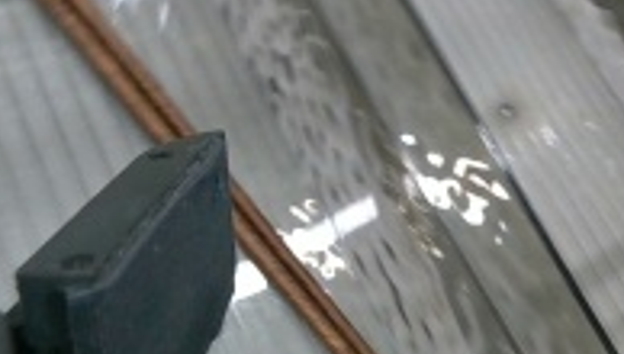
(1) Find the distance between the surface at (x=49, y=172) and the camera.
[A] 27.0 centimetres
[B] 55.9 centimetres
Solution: A
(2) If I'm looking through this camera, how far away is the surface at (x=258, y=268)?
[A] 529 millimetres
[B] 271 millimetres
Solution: B
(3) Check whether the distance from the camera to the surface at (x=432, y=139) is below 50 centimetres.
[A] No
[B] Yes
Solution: B
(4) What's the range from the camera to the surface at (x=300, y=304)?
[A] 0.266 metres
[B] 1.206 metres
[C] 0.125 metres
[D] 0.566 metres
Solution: A
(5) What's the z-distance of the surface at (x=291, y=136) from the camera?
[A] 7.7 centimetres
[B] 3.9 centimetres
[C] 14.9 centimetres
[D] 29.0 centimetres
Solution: D
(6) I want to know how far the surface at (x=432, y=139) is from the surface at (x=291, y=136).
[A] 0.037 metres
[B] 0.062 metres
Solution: B
